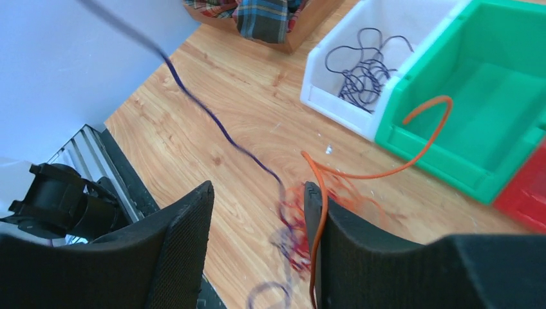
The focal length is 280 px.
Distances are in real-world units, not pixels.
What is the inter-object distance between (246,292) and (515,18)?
40.4cm

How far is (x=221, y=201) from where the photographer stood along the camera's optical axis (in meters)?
0.394

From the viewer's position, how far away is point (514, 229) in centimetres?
25.0

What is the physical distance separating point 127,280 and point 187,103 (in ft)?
1.660

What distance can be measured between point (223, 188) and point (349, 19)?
0.285m

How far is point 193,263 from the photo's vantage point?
11.0 cm

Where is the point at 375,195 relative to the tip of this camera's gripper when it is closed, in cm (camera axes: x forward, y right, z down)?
(16.5, 12.5, 2.9)

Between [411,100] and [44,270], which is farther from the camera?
[411,100]

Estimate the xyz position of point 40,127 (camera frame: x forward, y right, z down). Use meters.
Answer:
(0.598, -0.501, -0.055)

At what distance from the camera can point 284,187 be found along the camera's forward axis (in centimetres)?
36.4

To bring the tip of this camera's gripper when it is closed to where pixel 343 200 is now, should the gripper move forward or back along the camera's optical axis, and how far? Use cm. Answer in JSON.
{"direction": "forward", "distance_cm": 17.6}

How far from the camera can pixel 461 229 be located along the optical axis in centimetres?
26.5

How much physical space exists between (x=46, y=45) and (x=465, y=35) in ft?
2.286

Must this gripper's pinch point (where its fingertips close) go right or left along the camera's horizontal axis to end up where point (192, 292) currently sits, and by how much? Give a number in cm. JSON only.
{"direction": "left", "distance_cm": 2.5}

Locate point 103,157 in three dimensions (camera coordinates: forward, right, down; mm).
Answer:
(562, -340, 9)

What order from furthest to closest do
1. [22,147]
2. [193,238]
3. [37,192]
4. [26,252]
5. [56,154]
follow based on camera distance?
[56,154], [22,147], [37,192], [193,238], [26,252]

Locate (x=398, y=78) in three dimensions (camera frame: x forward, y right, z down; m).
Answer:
(0.281, 0.131, -0.076)

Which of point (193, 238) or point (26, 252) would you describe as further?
point (193, 238)

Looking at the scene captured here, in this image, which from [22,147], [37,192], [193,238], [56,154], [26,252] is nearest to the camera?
[26,252]

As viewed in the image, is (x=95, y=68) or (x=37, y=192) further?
(x=95, y=68)

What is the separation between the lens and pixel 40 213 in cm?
32.9

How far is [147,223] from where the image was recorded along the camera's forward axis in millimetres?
90

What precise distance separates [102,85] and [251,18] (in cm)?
42.0

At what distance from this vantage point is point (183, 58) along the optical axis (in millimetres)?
620

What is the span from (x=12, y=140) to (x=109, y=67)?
0.249m

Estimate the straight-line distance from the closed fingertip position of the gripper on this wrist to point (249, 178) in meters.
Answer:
0.246

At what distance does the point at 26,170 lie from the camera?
1.078 ft
